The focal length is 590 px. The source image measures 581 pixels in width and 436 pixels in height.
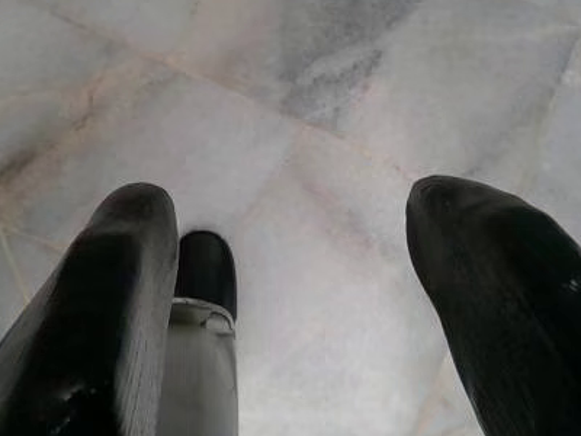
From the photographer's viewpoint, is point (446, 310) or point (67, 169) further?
point (67, 169)

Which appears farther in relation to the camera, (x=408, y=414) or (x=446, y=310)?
(x=408, y=414)

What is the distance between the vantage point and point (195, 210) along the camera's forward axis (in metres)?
0.643

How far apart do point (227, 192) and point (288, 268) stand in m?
0.107

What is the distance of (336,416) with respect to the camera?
66.9cm

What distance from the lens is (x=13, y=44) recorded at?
24.21 inches

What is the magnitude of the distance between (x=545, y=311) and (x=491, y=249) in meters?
0.012

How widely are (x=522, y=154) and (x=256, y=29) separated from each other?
0.338m

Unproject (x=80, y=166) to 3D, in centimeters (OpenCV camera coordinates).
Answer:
(-23.3, -5.6, 62.7)

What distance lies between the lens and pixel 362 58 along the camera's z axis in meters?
0.669

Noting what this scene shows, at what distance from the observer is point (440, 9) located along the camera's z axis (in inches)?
26.92

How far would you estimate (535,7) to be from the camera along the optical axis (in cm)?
70.2

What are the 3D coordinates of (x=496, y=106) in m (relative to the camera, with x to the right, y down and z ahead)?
(0.236, -0.129, 0.693)

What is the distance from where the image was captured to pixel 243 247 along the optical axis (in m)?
0.651

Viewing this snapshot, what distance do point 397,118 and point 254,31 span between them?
190 mm

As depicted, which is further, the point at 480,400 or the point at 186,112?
the point at 186,112

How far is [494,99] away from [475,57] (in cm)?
5.4

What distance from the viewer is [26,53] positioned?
2.025 ft

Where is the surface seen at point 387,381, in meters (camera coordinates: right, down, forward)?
(0.104, 0.178, 0.676)

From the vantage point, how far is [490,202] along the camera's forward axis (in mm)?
86

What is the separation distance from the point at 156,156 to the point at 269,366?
0.262 m
